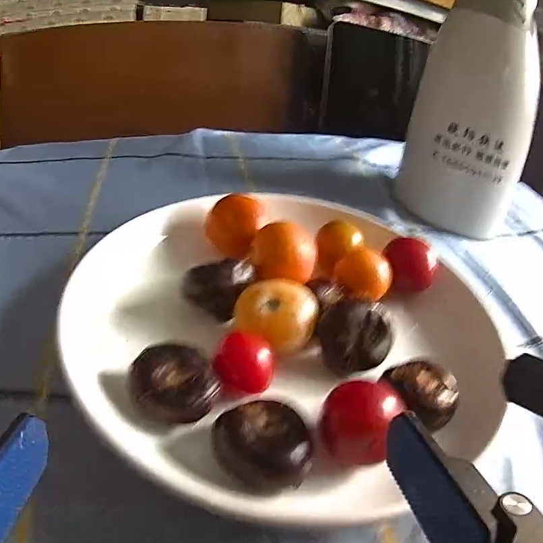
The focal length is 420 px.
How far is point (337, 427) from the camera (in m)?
0.161
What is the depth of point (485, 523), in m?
0.060
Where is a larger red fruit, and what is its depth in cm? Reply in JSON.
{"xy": [409, 263], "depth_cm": 25.5}
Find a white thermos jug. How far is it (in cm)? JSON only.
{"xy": [468, 107], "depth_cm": 31.3}
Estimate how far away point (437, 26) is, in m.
1.005
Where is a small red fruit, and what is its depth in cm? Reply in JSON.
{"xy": [243, 361], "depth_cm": 19.1}
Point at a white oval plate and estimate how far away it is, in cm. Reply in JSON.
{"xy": [100, 290], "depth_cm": 23.7}
